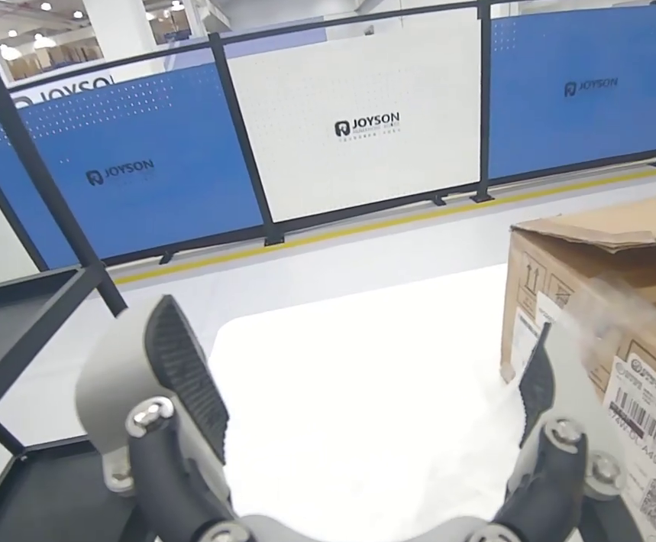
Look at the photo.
Q: As seen in the photo, which lies farther from the camera: pixel (563, 228) or pixel (239, 484)?
A: I'd go with pixel (239, 484).
Q: Which is more close to camera, pixel (308, 423) or pixel (524, 111)?
A: Pixel (308, 423) is closest.
Q: the depth at pixel (570, 122)? In m, please.
A: About 2.36 m from the camera.
